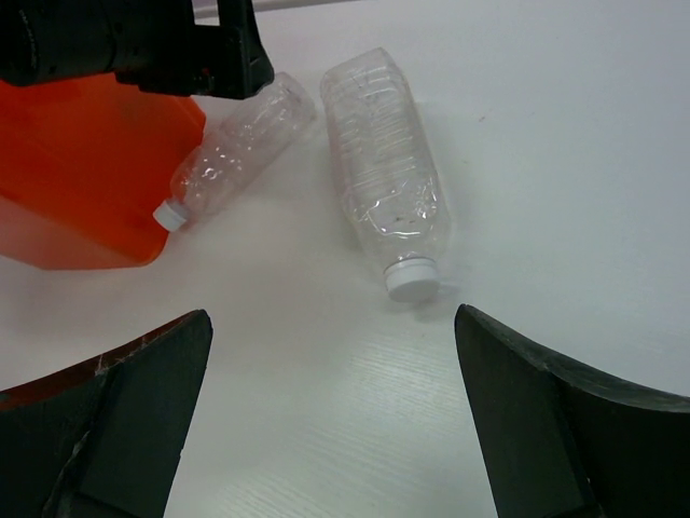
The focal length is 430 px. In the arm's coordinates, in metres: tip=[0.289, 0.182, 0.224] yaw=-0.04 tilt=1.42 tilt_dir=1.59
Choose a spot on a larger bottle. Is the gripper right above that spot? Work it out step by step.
Larger bottle: pixel (382, 162)
Spot straight below the gripper: (441, 417)
Gap right in the image ≈ -0.010 m
Gap up in the image ≈ 0.174 m
Image right, in the arm's axes = (cos(yaw), sin(yaw)) = (cos(-0.04), sin(-0.04)) = (0.999, -0.040)
Image up, in the arm's axes = (-sin(yaw), cos(yaw)) = (0.040, 0.999)
Move = gap right × image right + gap up × image up = -0.010 × (0.999, -0.040) + 0.174 × (0.040, 0.999) = (-0.003, 0.174) m
Goal = tip + move = (0.289, 0.182) + (-0.003, 0.174) = (0.286, 0.356) m
Distance to move = √((-0.003)² + 0.174²) = 0.174 m
Lined up (within 0.02 m)? 0.174 ≥ 0.02, so no
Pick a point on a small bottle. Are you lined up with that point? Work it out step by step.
Small bottle: pixel (232, 151)
Spot straight below the gripper: (441, 417)
Gap right in the image ≈ -0.181 m
Gap up in the image ≈ 0.274 m
Image right, in the arm's axes = (cos(yaw), sin(yaw)) = (cos(-0.04), sin(-0.04)) = (0.999, -0.040)
Image up, in the arm's axes = (-sin(yaw), cos(yaw)) = (0.040, 0.999)
Move = gap right × image right + gap up × image up = -0.181 × (0.999, -0.040) + 0.274 × (0.040, 0.999) = (-0.170, 0.281) m
Goal = tip + move = (0.289, 0.182) + (-0.170, 0.281) = (0.119, 0.463) m
Distance to move = √((-0.170)² + 0.281²) = 0.328 m
Lined up (within 0.02 m)? 0.328 ≥ 0.02, so no
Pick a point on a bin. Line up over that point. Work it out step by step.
Bin: pixel (76, 162)
Spot straight below the gripper: (441, 417)
Gap right in the image ≈ -0.285 m
Gap up in the image ≈ 0.220 m
Image right, in the arm's axes = (cos(yaw), sin(yaw)) = (cos(-0.04), sin(-0.04)) = (0.999, -0.040)
Image up, in the arm's axes = (-sin(yaw), cos(yaw)) = (0.040, 0.999)
Move = gap right × image right + gap up × image up = -0.285 × (0.999, -0.040) + 0.220 × (0.040, 0.999) = (-0.276, 0.231) m
Goal = tip + move = (0.289, 0.182) + (-0.276, 0.231) = (0.013, 0.413) m
Distance to move = √((-0.276)² + 0.231²) = 0.360 m
Already lined up (within 0.02 m)? 0.360 ≥ 0.02, so no
